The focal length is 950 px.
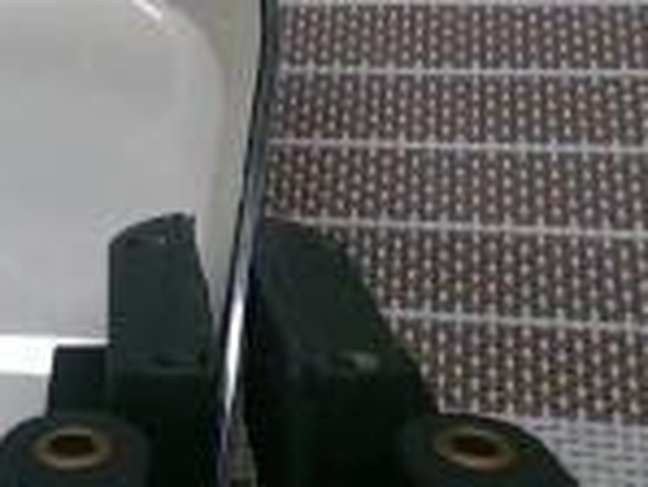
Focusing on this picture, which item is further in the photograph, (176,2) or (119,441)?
(176,2)

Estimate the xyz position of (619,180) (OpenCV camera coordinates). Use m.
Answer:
(0.037, -0.008, 0.132)

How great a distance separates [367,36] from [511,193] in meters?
0.03

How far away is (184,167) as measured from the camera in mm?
123

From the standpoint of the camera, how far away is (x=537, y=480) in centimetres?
7.0

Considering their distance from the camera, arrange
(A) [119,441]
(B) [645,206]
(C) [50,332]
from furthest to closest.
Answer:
(B) [645,206] > (C) [50,332] > (A) [119,441]

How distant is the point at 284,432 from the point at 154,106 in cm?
6.4

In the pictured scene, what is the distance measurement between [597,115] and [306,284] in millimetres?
64

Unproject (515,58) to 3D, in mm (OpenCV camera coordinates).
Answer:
(26, -26, 141)

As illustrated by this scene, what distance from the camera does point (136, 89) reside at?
13.2 centimetres

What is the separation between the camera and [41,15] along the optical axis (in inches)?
5.66

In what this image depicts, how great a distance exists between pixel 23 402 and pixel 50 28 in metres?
0.06

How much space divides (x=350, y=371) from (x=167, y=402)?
15 millimetres

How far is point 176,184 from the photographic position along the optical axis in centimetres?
12.1

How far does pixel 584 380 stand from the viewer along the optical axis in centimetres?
12.0

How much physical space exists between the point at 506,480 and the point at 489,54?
0.276ft

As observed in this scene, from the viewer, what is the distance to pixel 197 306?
0.280ft

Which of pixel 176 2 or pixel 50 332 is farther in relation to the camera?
pixel 176 2

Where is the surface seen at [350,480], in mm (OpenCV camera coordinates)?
(2, 19, 77)

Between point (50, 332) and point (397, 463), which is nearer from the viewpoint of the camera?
point (397, 463)

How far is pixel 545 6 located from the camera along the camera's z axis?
14.5 centimetres

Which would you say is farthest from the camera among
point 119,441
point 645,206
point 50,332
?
point 645,206

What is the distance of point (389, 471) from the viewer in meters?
0.07
